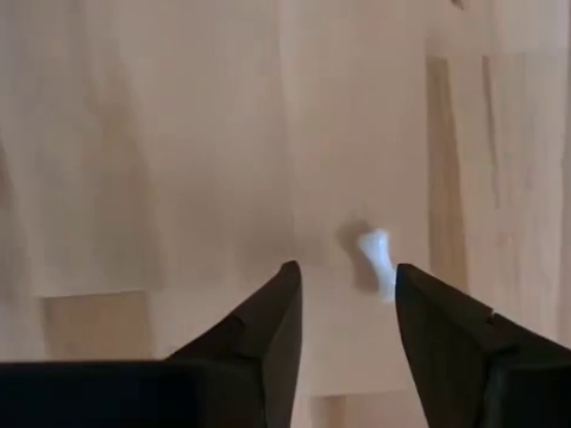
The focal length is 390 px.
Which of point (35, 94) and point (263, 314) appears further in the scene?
point (35, 94)

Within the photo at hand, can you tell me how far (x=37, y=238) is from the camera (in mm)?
137

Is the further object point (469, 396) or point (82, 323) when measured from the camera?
point (82, 323)

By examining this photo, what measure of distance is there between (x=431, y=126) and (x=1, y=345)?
0.552ft

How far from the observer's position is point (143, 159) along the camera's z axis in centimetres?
12.9

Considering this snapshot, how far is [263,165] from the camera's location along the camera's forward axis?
0.415 feet

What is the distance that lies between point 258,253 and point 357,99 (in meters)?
0.060

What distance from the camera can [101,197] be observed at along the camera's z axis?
0.133 metres

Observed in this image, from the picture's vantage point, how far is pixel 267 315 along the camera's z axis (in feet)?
0.238

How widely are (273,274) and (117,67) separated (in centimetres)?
8.3

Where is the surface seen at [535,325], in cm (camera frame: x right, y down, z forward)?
(8.9, 3.9, 12.9)

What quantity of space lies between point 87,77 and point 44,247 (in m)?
0.059

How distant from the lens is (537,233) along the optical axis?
0.123m

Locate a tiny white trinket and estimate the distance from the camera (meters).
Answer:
(376, 259), 0.129 meters

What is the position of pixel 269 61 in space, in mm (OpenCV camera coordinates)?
(-5, -48, 120)

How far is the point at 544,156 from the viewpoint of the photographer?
0.118 metres

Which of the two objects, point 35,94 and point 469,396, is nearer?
point 469,396

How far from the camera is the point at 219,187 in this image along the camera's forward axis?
0.129 m
